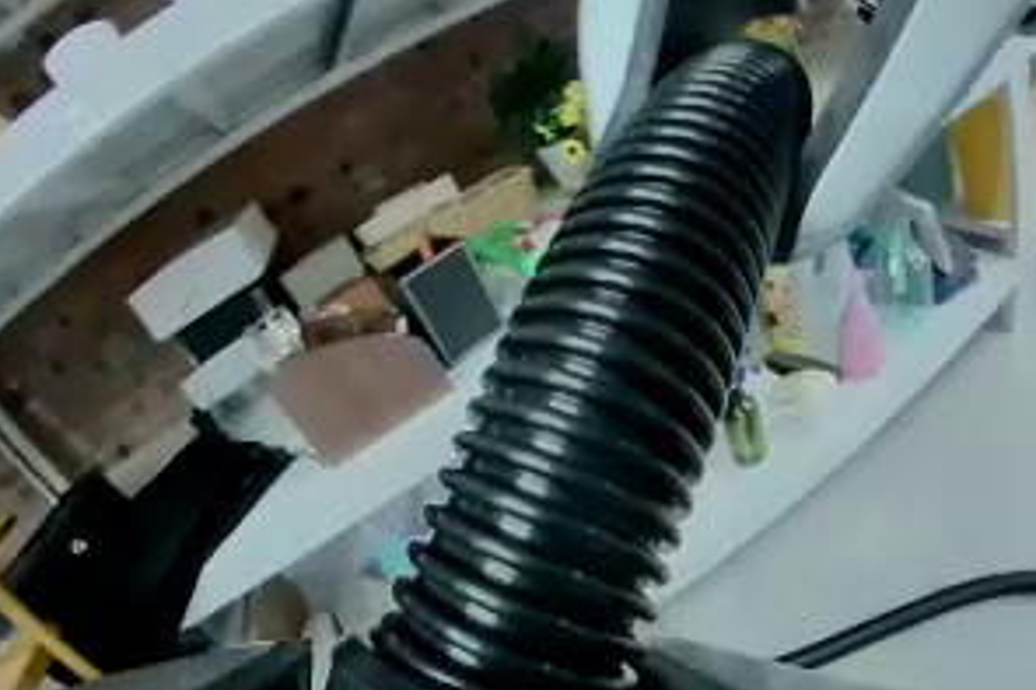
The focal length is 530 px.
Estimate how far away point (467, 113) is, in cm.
101.7
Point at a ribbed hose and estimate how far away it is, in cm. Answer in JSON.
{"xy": [596, 411], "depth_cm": 8.7}
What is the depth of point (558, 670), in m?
0.08
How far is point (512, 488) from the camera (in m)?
0.09
